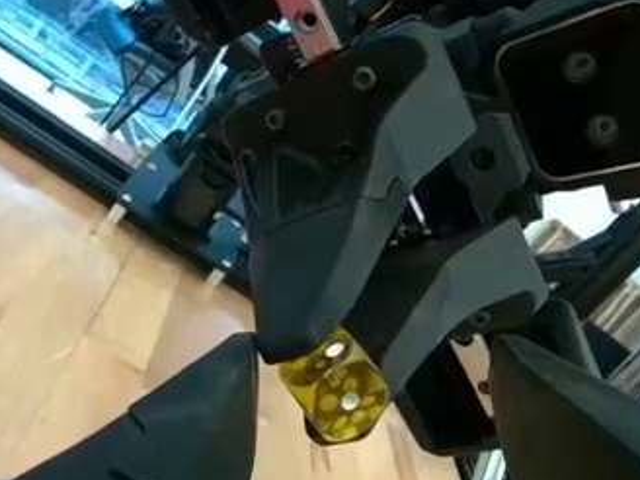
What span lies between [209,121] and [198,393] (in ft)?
1.663

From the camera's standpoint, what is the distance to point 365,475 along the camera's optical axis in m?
0.491

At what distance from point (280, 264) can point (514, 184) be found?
70 mm

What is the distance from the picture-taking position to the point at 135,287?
49.2 cm

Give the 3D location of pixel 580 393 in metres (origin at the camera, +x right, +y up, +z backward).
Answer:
(0.034, -0.020, -0.082)

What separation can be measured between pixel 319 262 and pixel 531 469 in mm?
52

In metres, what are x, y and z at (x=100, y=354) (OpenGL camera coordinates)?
(-0.141, -0.073, -0.401)

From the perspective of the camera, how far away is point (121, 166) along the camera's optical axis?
0.608 metres

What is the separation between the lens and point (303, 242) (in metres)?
0.125

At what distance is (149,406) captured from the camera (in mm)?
76

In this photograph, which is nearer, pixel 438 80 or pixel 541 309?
pixel 438 80

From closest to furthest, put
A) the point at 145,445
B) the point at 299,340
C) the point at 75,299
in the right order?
the point at 145,445, the point at 299,340, the point at 75,299

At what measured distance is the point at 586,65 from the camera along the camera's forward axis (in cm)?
16.1

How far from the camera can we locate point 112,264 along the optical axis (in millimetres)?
495

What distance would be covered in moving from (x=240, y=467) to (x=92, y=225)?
47.6 cm

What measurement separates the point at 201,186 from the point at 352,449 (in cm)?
26.6

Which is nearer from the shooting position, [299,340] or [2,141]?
[299,340]

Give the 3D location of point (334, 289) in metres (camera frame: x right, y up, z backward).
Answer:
(0.003, -0.009, -0.117)

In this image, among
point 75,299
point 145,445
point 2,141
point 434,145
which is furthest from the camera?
point 2,141

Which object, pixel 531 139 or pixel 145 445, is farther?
pixel 531 139

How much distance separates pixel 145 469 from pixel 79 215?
1.643 feet

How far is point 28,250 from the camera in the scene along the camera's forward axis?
437 mm

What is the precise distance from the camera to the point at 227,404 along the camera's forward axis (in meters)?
0.079
